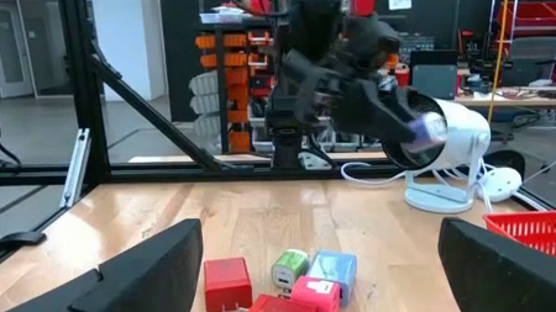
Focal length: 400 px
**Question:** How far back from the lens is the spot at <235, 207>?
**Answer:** Somewhere near 24.5 in.

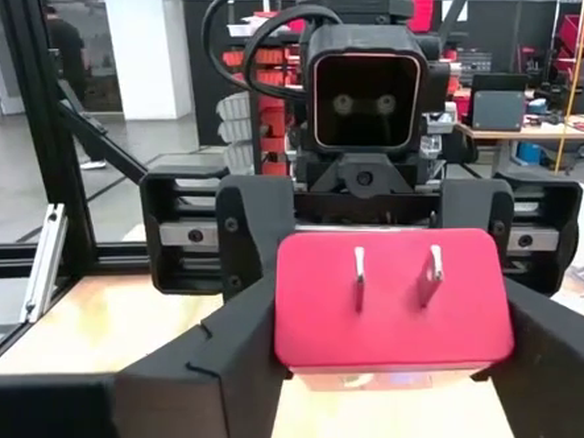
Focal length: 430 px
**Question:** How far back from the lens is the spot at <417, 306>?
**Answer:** Somewhere near 2.9 in.

